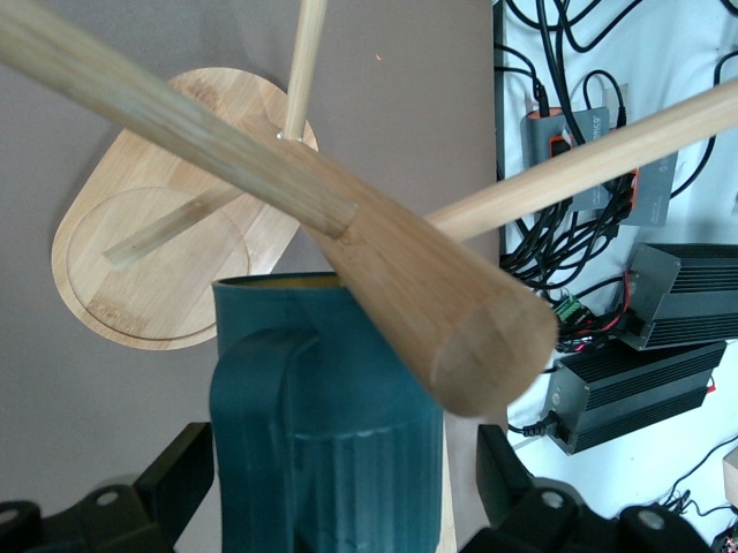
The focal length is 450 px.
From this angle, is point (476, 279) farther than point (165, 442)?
No

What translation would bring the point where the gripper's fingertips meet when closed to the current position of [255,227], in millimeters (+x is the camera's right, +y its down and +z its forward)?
(-77, -103, 170)

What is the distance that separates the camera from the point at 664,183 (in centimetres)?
42.2

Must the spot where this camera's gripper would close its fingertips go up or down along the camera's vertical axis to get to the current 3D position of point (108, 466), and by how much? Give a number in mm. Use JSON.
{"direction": "down", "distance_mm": 98}

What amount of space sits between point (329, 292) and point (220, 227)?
0.242 metres

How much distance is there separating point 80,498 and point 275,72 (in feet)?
1.286

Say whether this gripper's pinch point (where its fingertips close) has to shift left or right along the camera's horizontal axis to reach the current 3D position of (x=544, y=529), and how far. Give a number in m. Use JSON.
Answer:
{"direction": "right", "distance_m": 0.047}

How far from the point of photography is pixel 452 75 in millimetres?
353

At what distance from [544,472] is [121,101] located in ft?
2.498

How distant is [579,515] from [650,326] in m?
0.499

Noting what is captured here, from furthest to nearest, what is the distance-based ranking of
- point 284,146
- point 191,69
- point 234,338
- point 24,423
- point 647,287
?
1. point 647,287
2. point 24,423
3. point 191,69
4. point 284,146
5. point 234,338

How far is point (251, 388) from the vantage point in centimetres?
9.7

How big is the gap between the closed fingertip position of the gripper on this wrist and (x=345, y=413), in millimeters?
57

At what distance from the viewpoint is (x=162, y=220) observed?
19.1 cm

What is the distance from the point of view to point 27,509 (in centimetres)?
10.2

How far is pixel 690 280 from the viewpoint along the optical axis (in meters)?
0.505

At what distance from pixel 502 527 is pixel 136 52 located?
31.4cm

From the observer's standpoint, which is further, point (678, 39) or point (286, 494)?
point (678, 39)

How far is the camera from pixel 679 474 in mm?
879

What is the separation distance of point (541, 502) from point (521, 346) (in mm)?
54

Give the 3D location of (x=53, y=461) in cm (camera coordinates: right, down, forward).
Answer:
(-26.2, 14.8, 36.3)

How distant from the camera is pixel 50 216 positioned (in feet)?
0.952

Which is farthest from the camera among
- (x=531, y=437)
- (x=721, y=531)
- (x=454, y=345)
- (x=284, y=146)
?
(x=721, y=531)

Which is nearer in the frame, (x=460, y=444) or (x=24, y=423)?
(x=24, y=423)

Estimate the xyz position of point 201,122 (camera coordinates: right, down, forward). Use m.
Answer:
(-0.029, -0.027, 0.076)

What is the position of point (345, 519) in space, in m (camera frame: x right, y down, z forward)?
(-0.007, 0.065, 0.122)

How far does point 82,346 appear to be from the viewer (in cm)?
33.3
